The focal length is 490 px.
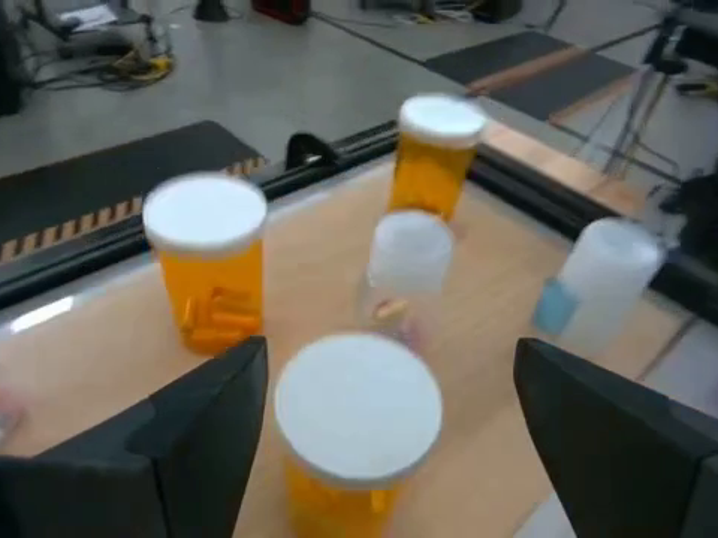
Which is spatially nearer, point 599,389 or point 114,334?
point 599,389

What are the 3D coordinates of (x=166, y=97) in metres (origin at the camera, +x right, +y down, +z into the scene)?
(-0.967, -0.859, 2.409)

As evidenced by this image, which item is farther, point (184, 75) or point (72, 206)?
point (184, 75)

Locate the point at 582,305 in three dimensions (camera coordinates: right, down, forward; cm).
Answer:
(9.7, 1.6, 21.0)

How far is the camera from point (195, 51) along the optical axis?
2.86 meters

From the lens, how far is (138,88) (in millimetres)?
2458

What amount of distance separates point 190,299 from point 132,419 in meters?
0.13

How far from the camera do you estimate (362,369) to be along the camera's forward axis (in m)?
0.14

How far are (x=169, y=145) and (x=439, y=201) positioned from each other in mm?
2068

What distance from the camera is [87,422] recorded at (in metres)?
0.19

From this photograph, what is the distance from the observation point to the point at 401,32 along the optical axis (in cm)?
340.1

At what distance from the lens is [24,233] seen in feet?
5.29

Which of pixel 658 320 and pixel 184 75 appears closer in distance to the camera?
pixel 658 320

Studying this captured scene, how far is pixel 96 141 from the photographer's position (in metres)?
2.06

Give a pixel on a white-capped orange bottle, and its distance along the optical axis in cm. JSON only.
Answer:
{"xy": [358, 411], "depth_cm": 12.6}

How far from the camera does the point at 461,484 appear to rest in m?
0.18

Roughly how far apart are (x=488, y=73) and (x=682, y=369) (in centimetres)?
292.3

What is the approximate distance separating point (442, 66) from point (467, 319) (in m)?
3.09
